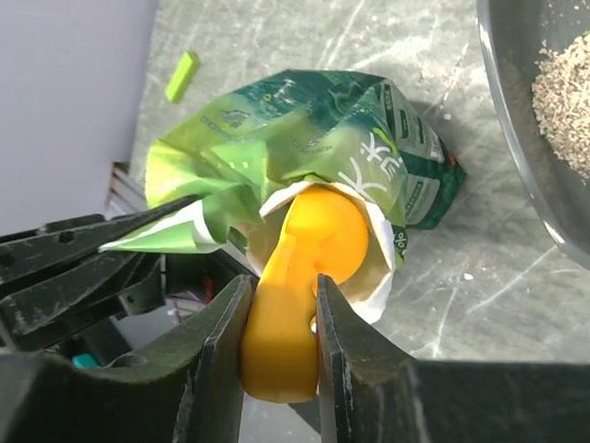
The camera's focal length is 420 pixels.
the orange scoop at (306, 245)/the box at (507, 107) farther from lens = box
camera range to the green bag at (301, 123) (inches) = 12
range the green bag at (301, 123) to the box at (507, 107) (inches) = 6
the surface at (512, 311) depth value (inches) = 13
the small green strip at (179, 75) distance to camera (inches) = 24
estimated depth of the surface at (550, 298) (inches) = 13
lens-to-surface at (358, 212) distance (inches) = 8
camera range to the surface at (35, 154) (inches) = 26
